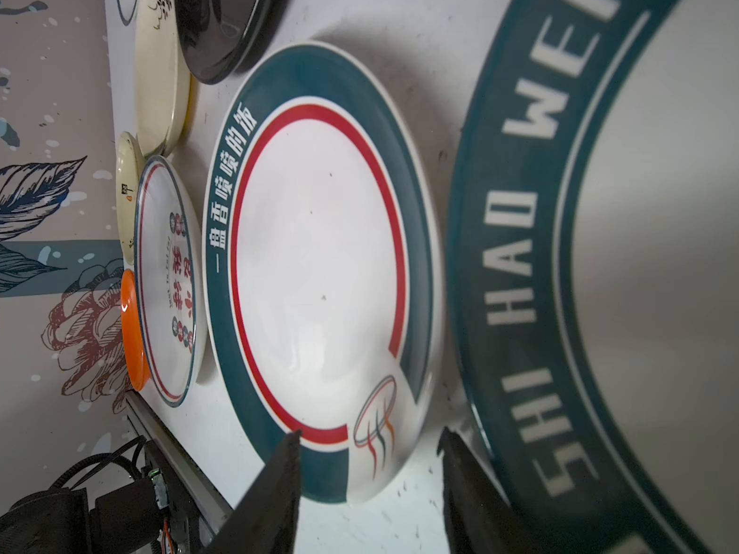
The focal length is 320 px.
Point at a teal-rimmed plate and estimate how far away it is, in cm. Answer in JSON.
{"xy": [317, 263], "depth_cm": 14.6}
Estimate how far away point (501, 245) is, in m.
0.08
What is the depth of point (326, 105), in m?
0.12
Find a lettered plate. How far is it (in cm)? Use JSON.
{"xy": [654, 282], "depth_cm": 6.4}
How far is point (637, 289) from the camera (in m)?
0.07
